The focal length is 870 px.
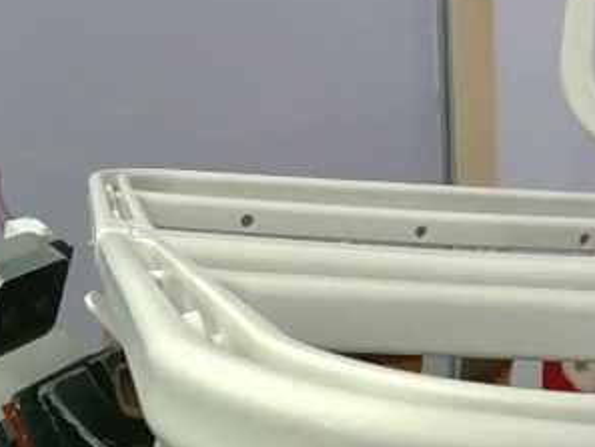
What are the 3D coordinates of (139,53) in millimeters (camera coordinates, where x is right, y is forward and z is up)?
(-146, 801, 155)

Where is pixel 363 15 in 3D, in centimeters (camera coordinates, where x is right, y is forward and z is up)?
(6.0, 88.0, 19.8)

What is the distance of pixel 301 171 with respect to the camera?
88.9cm

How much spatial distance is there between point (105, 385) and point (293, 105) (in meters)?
0.566

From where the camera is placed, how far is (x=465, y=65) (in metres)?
0.581

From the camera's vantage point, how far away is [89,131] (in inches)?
31.39

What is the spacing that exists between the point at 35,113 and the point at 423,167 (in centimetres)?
40.4

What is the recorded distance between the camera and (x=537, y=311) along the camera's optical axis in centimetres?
21.1

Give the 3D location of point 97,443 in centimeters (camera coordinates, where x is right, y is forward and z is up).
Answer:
(-7.7, 32.1, -8.5)

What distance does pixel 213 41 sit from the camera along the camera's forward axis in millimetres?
827

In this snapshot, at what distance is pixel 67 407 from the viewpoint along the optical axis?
323 millimetres

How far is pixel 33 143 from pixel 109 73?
9.4cm

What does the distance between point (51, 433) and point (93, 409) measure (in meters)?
0.019

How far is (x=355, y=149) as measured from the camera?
2.978 ft

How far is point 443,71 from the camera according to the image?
3.031 ft

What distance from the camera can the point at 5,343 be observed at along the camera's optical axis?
33.7 cm

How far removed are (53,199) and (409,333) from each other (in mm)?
644
